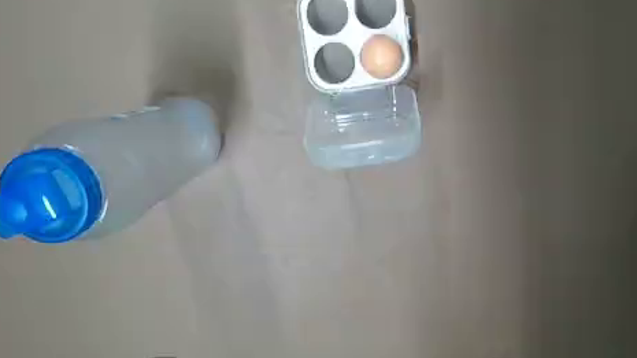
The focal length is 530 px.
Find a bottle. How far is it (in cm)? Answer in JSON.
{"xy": [91, 174], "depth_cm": 34.3}
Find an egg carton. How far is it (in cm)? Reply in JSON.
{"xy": [340, 13], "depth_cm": 51.6}
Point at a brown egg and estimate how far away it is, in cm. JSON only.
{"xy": [380, 54], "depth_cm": 49.1}
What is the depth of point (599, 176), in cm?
56.9
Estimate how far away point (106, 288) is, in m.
0.62
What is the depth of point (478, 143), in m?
0.56
